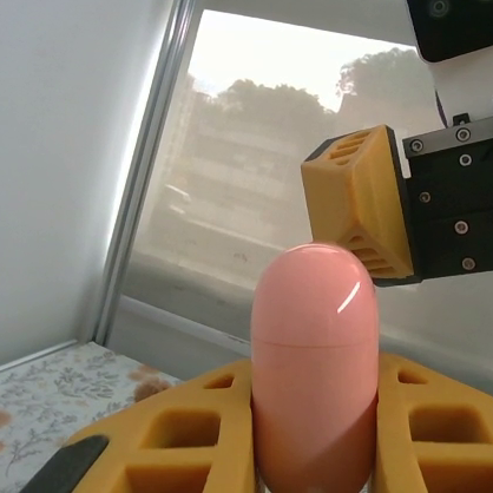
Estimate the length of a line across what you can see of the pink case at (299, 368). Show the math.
Real size ≈ 2.0 cm
Edge pixels: (252, 368), (378, 368)
Apparent size = 378 − 252 = 126 px
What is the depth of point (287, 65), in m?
0.856
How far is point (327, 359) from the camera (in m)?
0.067
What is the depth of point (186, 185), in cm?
90.8
